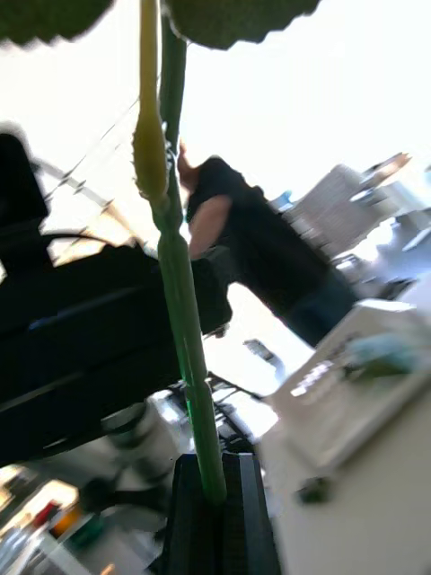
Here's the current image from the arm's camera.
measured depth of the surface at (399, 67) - 258.2 cm
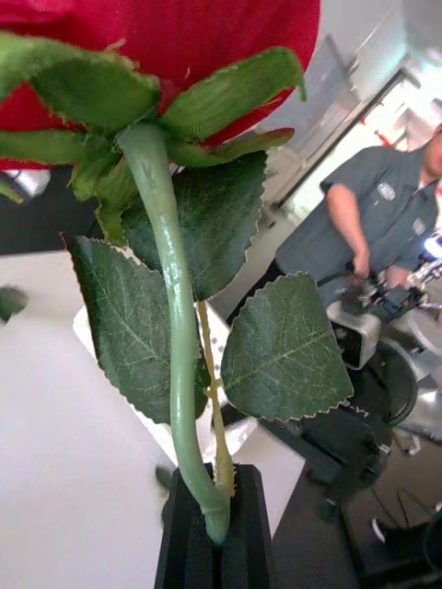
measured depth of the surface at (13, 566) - 40.7 cm
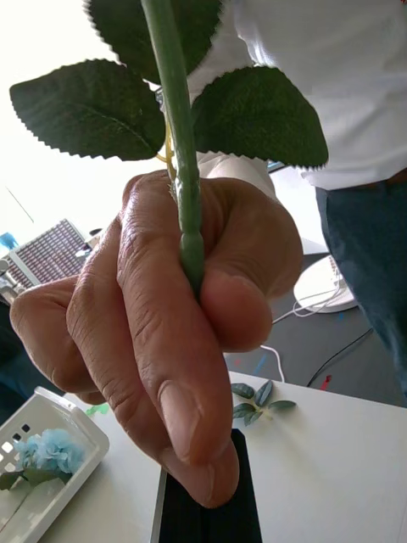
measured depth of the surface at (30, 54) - 283.9 cm
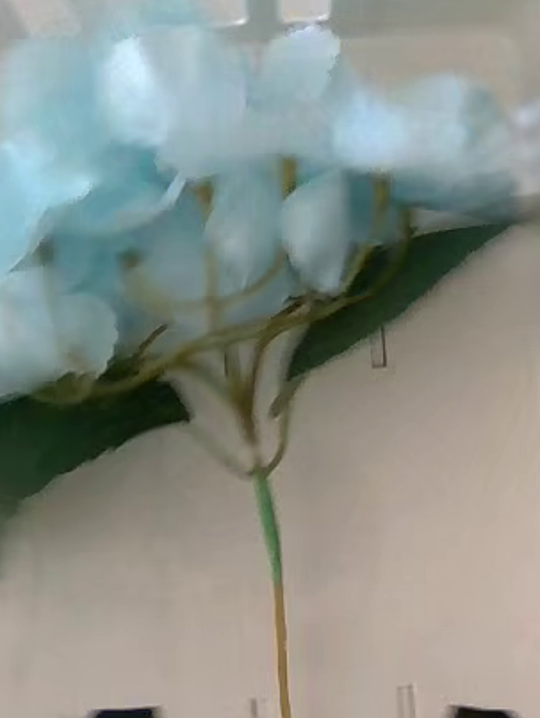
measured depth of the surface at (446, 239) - 21.0 cm
